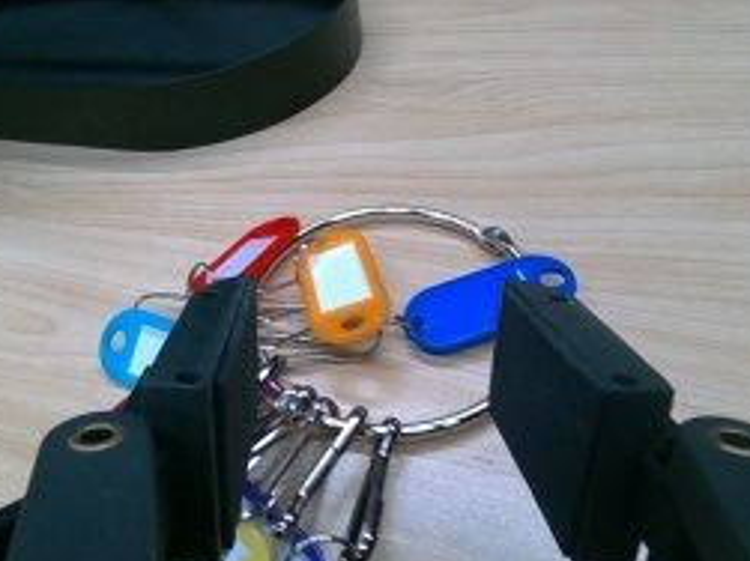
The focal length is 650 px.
Prompt: Which direction, as seen by the camera, would carry the orange tag near x=336, y=270 away from the blue tag near x=132, y=335 rather than toward it: right or left?
Response: right

Prompt: To move the view from the blue tag near x=132, y=335 over to the orange tag near x=336, y=270, should the camera pan right or left?
Response: right

